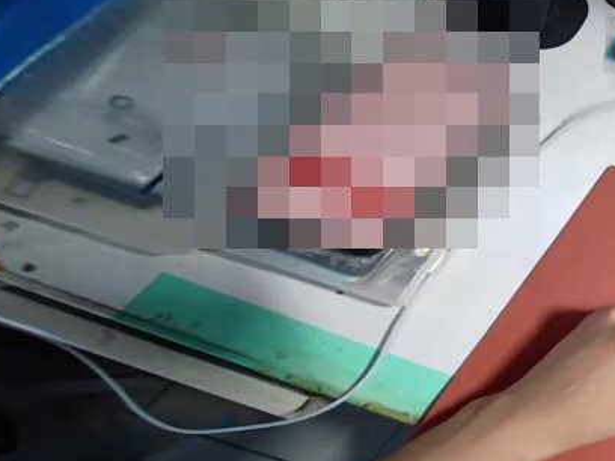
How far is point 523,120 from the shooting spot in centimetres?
27.8

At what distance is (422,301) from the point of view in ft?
0.974

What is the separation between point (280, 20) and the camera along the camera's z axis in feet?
1.082

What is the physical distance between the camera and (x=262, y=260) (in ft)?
1.036

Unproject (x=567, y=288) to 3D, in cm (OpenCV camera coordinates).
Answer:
(12.8, 4.0, 27.1)

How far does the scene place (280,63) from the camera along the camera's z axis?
0.326m

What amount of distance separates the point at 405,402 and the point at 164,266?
0.157m

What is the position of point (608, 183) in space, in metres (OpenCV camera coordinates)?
(0.163, -0.051, 0.286)

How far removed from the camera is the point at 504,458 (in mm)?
203

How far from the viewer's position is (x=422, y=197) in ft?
0.954

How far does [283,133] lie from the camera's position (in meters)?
0.319

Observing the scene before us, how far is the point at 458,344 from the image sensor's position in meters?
0.286

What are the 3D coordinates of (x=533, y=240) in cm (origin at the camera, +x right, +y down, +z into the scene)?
(11.3, 0.1, 28.9)

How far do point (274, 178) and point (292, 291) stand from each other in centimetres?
8.0
